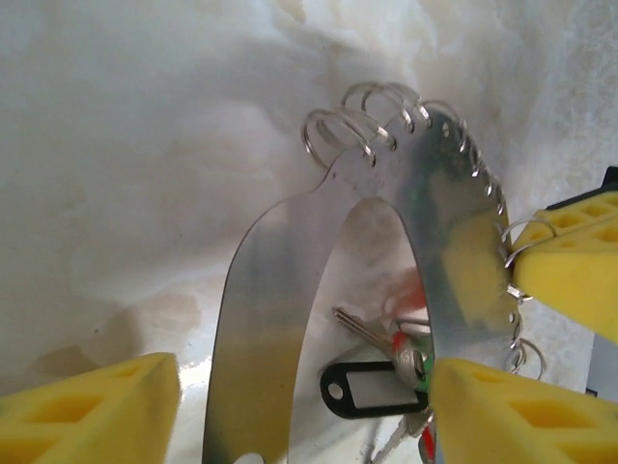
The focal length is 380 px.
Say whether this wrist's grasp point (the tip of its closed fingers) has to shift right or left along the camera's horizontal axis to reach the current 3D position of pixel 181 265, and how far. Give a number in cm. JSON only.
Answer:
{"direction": "left", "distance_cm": 3.4}

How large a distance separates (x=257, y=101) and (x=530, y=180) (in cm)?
23.6

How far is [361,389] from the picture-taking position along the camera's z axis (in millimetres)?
150

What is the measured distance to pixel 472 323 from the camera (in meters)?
0.134

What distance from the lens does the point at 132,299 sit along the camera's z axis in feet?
0.320

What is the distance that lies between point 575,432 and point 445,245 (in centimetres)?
7.1

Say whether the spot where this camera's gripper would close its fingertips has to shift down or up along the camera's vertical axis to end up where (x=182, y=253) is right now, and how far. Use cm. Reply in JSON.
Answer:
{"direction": "up", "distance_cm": 2.9}

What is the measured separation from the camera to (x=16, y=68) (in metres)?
0.076

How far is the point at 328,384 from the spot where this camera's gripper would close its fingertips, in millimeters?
59

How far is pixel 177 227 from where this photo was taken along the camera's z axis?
10.2cm

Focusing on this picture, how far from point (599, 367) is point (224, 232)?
690 mm

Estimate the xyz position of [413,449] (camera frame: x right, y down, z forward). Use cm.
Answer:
(6.2, 12.0, 21.1)

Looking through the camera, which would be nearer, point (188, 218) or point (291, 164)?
point (188, 218)

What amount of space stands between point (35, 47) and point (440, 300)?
0.128 meters

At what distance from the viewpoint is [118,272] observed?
9.4cm

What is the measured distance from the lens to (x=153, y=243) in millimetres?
99

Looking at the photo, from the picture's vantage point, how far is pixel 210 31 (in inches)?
3.96

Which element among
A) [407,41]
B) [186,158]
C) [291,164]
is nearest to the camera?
[186,158]

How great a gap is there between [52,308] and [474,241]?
0.125 meters

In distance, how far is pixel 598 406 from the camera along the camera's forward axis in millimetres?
67

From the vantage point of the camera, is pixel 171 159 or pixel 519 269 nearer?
pixel 171 159

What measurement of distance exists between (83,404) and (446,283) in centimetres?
10.7

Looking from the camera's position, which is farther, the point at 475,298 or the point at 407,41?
the point at 407,41

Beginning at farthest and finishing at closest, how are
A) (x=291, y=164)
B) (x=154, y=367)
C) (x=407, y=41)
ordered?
(x=407, y=41) → (x=291, y=164) → (x=154, y=367)

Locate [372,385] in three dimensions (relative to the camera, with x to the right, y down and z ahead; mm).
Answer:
(28, 60, 153)

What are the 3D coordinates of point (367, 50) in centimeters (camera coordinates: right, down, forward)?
(2.4, -6.9, 14.1)

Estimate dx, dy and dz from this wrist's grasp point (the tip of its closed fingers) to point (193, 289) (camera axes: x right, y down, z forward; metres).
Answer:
(-0.032, -0.019, 0.015)
